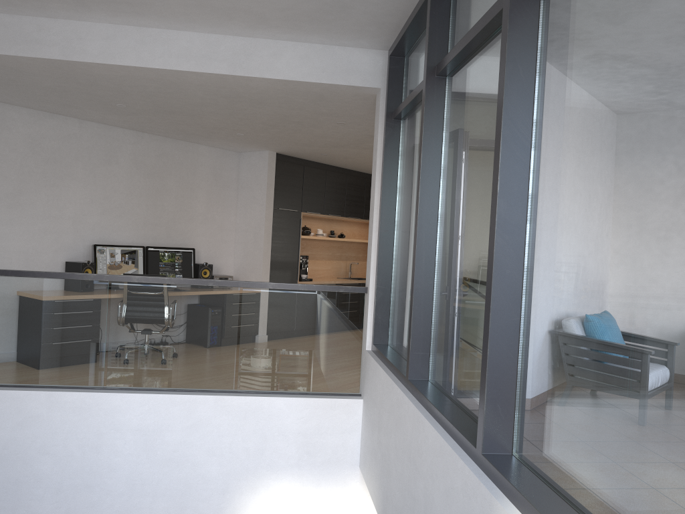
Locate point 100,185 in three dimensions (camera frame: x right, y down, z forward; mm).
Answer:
(-2855, -841, 7003)

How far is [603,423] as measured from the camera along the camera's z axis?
1692mm

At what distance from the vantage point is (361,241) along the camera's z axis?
1070 centimetres

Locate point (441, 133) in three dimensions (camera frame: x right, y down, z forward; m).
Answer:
(0.58, -0.73, 3.49)

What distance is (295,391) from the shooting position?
4.82m

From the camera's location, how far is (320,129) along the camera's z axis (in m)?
6.58

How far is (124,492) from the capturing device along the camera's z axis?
180 inches

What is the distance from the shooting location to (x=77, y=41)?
14.6 feet

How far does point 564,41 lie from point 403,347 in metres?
2.60

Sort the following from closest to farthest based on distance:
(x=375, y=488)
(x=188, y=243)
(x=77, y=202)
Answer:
(x=375, y=488), (x=77, y=202), (x=188, y=243)

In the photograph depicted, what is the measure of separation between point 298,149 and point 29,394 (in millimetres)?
4713

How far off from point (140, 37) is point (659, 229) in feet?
13.6

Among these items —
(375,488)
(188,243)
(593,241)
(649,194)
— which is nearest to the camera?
(649,194)

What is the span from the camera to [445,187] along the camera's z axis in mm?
3393

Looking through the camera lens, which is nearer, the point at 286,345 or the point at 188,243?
the point at 286,345

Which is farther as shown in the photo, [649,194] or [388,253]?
[388,253]

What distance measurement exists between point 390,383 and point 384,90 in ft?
7.69

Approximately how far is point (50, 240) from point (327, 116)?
338 centimetres

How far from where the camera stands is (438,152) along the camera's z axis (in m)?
3.49

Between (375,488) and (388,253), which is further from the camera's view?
(388,253)

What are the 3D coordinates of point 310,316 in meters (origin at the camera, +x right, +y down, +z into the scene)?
(-0.26, 0.49, 4.82)

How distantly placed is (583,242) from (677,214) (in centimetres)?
43

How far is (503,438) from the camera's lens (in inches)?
89.9
